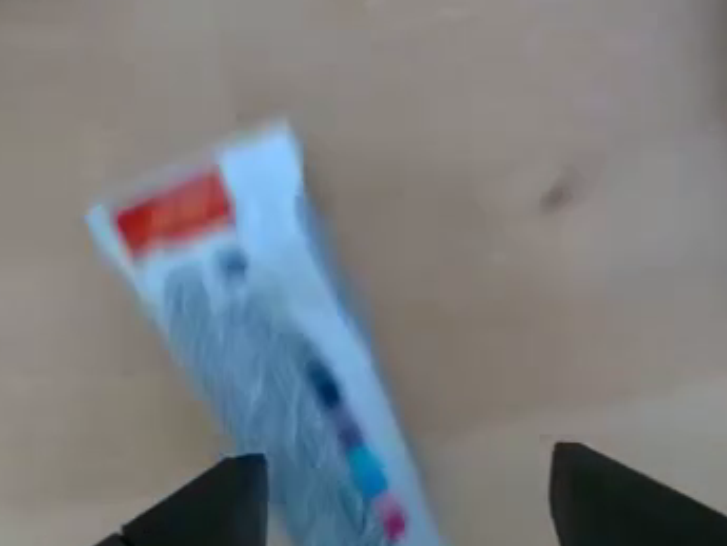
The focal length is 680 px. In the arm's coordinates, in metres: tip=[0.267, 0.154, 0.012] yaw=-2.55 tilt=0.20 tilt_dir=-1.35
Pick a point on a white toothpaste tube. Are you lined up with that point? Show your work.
White toothpaste tube: at (285, 418)
Going straight down, the gripper lands at: (400, 454)
Error right in the image ≈ -0.019 m
Error up in the image ≈ 0.006 m
Image right, in the arm's axes = (cos(yaw), sin(yaw)) = (cos(-2.55), sin(-2.55)) = (-0.830, -0.558)
Image up, in the arm's axes = (-sin(yaw), cos(yaw)) = (0.558, -0.830)
Move = error right × image right + error up × image up = -0.019 × (-0.830, -0.558) + 0.006 × (0.558, -0.830) = (0.019, 0.006) m
New position = tip + move = (0.267, 0.154) + (0.019, 0.006) = (0.286, 0.160) m
Distance to move = √(0.019² + 0.006²) = 0.01992 m
Lined up (within 0.02 m)? 0.01992 < 0.02, so yes
